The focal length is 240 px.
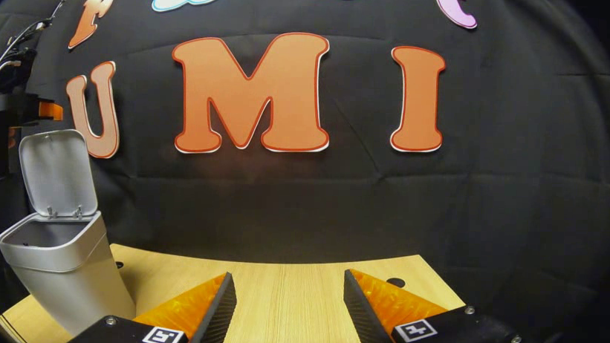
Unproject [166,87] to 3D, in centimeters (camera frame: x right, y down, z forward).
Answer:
(-32.5, -23.1, 46.2)

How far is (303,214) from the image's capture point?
58.1 cm

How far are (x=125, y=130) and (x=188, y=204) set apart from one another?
0.938ft

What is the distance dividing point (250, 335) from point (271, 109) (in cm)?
53.8

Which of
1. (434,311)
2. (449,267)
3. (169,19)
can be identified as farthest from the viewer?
(449,267)

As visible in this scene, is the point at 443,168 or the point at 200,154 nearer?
the point at 200,154

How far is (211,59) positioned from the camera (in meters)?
0.446

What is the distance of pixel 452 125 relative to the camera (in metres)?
0.528

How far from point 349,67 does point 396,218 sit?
1.470 ft

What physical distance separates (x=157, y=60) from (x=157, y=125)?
0.625 ft

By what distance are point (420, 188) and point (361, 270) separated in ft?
0.992

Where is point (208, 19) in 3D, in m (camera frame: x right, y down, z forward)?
(-0.221, -0.422, 0.429)

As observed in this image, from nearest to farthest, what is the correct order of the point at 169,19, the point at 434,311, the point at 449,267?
the point at 434,311, the point at 169,19, the point at 449,267

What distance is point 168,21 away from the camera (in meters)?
0.419

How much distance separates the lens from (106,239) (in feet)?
1.032

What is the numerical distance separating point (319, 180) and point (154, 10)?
2.318 feet

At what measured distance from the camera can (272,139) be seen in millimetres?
510

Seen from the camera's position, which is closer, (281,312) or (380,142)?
(281,312)

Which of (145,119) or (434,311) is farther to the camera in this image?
(145,119)

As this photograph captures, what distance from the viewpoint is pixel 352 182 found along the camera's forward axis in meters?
0.560

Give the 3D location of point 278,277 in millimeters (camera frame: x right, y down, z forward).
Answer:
(-63, 320, 573)

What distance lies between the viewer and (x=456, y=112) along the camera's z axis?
0.519 m

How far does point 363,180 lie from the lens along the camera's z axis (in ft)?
1.838
